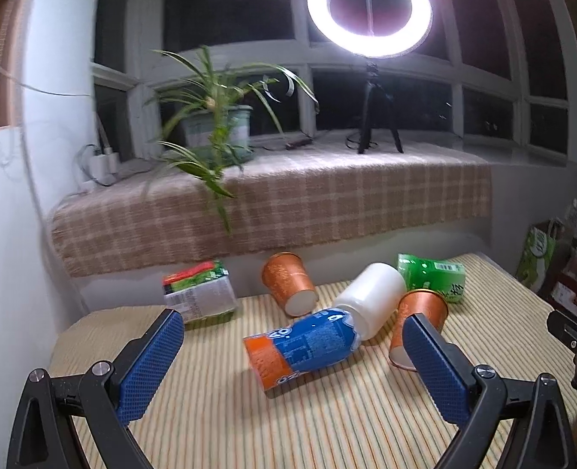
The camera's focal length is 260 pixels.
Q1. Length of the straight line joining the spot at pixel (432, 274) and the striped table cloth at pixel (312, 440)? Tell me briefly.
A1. Estimated: 26.8cm.

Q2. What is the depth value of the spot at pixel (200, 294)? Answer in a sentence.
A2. That's 32.4cm.

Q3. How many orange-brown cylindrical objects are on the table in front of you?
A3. There are two orange-brown cylindrical objects on the table.

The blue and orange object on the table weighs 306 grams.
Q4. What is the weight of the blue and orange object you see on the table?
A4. It weighs 306 grams.

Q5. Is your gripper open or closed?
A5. It is open.

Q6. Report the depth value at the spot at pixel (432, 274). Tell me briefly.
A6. Approximately 33.3cm.

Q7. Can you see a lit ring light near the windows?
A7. Yes, a lit ring light is in front of the windows.

